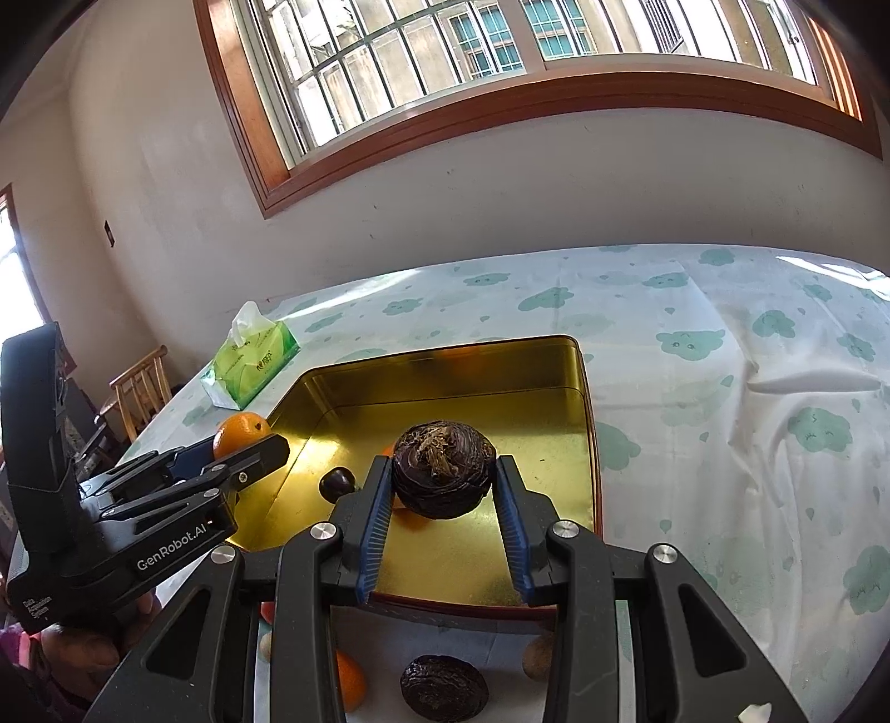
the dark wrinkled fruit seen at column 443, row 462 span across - 3.3 cm
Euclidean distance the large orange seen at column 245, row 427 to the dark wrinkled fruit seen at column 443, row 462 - 12.2 cm
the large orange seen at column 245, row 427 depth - 16.4 cm
